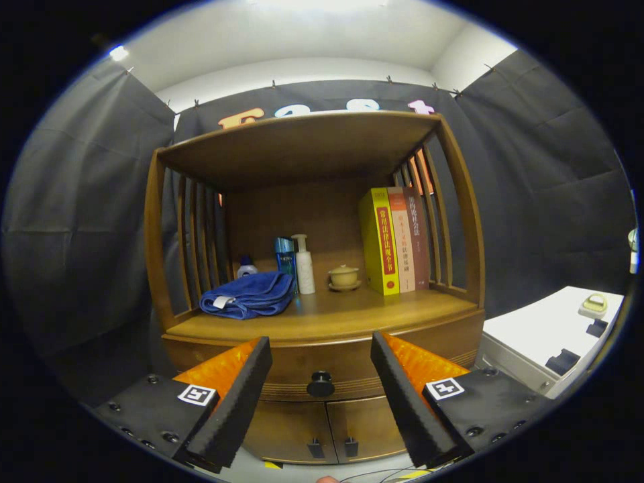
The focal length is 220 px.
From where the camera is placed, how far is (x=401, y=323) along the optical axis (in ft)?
1.10

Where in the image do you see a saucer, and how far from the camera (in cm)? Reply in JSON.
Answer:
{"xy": [345, 288], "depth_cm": 66.5}

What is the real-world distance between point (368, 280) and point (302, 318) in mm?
356

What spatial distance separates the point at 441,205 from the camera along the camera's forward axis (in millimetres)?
475

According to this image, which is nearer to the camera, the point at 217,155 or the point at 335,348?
the point at 335,348

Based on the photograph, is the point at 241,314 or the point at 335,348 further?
the point at 241,314

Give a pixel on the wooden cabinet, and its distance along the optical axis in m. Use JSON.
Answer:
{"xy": [461, 201], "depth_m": 0.366}

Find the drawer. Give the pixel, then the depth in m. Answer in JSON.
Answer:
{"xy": [347, 365], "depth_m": 0.310}

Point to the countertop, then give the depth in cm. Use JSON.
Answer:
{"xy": [353, 315], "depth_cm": 41.7}

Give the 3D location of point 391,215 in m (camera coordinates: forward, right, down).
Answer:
(0.563, 0.185, -0.082)

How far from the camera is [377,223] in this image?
1.845ft

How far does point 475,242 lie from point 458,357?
26.2 centimetres

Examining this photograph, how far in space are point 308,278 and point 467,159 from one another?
121.7 cm

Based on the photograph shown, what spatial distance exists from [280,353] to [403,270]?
39.3 cm

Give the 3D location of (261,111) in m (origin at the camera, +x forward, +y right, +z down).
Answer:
(1.056, -0.352, -0.892)

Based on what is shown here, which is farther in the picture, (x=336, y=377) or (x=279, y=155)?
(x=279, y=155)

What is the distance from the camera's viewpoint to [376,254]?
1.967 feet

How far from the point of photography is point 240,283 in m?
0.49

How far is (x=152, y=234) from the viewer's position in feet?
1.14

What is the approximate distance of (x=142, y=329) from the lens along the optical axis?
64.7cm

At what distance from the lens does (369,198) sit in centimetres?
59.6
